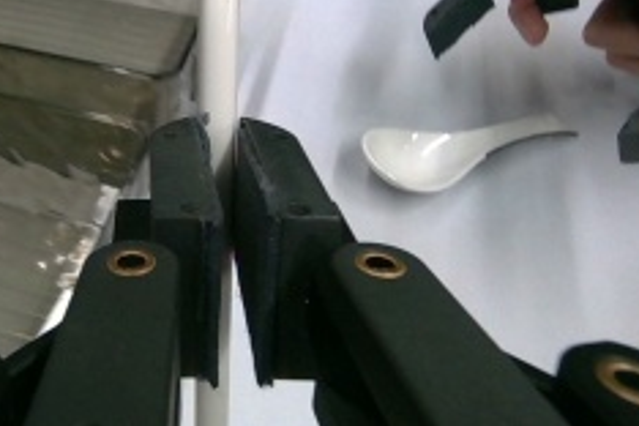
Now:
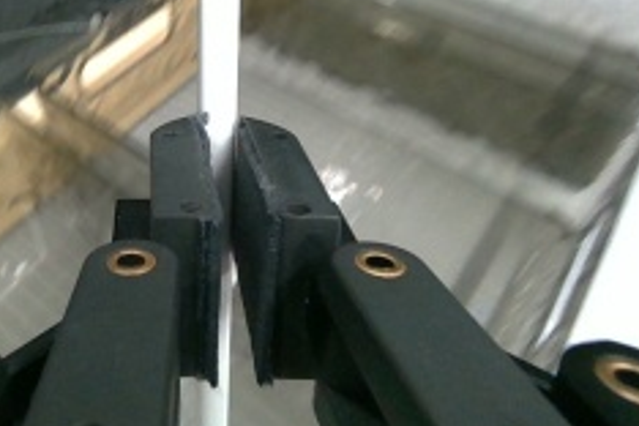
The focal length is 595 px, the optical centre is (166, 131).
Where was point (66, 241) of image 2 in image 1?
out of view
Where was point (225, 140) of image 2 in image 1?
moved
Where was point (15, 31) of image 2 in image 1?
out of view
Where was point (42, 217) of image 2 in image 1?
out of view
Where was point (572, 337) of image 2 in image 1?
hidden
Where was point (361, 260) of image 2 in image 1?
on the gripper
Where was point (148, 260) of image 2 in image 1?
on the gripper
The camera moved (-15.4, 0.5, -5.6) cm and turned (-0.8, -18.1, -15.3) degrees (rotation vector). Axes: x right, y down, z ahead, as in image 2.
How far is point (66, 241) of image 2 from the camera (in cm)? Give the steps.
Match in image 1: out of view, so can't triangulate
Depth ≈ 32.7 cm
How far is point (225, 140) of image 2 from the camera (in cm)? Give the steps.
Match in image 1: it moved, so can't triangulate
Depth ≈ 10.3 cm
